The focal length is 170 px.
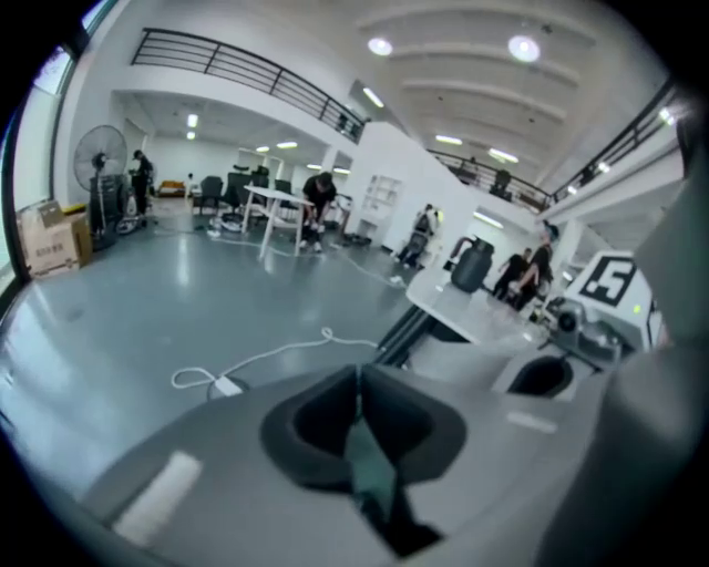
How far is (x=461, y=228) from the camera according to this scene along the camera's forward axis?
337.2 centimetres

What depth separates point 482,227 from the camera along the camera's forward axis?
15.211ft

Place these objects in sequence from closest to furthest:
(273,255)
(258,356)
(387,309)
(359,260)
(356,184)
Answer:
(258,356) < (387,309) < (273,255) < (359,260) < (356,184)

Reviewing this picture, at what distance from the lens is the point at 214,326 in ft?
2.746

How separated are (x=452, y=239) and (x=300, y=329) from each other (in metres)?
3.880

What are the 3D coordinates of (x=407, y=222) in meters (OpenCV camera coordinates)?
(1.345, -1.629, 4.051)

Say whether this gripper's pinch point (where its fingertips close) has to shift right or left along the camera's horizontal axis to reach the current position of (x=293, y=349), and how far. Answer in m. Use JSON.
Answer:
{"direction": "left", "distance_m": 0.380}

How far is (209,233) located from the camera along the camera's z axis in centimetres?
190.8

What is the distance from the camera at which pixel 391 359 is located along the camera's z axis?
0.414 meters

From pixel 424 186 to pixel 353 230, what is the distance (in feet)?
7.021

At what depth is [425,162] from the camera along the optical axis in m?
3.370

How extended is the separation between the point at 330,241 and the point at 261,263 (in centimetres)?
187.1

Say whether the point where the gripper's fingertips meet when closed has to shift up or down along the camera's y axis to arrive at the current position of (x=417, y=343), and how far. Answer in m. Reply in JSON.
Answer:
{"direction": "down", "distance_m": 0.117}

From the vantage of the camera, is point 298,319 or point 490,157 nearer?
point 298,319

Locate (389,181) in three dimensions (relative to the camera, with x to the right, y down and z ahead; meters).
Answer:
(0.915, -2.780, 3.980)

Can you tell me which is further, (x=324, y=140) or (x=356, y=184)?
(x=356, y=184)

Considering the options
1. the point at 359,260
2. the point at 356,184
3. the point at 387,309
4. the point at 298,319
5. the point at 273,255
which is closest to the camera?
the point at 298,319

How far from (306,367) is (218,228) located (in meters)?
2.688

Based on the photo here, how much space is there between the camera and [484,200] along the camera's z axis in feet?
12.646

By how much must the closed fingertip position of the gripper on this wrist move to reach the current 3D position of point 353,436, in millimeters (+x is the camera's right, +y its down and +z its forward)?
(-13, 633, 484)

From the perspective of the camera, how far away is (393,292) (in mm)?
2137

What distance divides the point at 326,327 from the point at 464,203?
13.209 feet

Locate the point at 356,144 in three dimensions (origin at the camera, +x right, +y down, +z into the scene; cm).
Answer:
(3.2, -460.5, 449.6)

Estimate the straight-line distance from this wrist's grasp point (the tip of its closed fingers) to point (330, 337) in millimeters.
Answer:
1068

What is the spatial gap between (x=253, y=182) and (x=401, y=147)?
370.5 centimetres

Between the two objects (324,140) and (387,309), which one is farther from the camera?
(324,140)

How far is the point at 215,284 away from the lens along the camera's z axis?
3.792 ft
